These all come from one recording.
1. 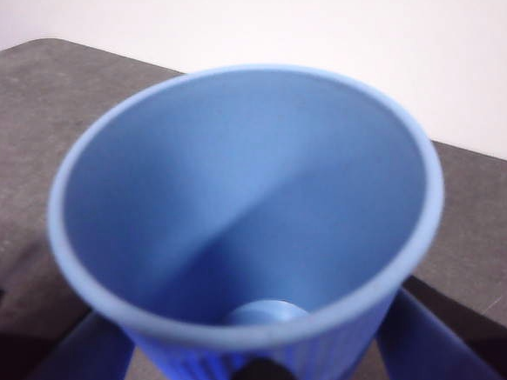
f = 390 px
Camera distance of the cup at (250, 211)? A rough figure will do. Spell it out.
Fourteen centimetres
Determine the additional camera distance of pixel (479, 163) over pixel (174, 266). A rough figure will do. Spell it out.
Fifty-seven centimetres
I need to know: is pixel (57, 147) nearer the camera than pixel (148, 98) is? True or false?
False
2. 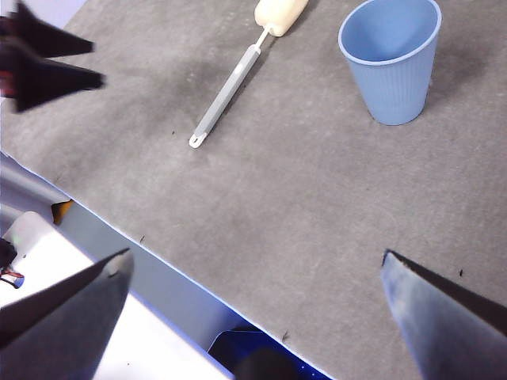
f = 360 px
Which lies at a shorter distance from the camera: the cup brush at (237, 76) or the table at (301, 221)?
The table
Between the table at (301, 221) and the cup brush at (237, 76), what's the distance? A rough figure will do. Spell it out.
Twenty-three centimetres
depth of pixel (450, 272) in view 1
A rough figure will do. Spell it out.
Forty-nine centimetres
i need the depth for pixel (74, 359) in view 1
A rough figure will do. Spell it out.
Eight centimetres
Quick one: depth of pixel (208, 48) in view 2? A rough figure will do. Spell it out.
Fifty-seven centimetres
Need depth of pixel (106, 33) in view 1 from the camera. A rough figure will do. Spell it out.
Eighty-six centimetres
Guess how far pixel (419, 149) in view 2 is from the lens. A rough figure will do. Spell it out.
Thirty-six centimetres
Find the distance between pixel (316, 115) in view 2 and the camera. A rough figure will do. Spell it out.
Forty-three centimetres
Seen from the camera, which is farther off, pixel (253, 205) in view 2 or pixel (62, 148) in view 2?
Pixel (62, 148) in view 2
